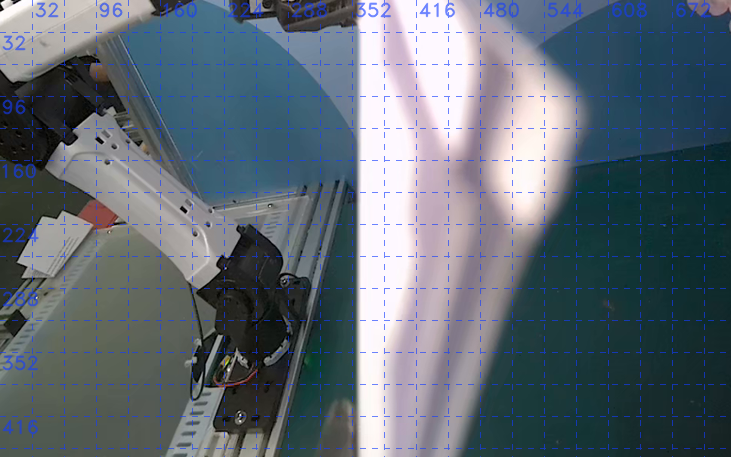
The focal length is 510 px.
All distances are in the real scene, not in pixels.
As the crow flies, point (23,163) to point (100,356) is 0.381 m.
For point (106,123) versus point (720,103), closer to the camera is point (106,123).
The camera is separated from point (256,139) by 0.867 m.
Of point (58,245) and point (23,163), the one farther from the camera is point (58,245).
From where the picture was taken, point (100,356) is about 0.755 m away.
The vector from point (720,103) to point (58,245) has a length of 1.141 m.
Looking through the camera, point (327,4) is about 0.250 m away.
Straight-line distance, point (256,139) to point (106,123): 0.386 m.
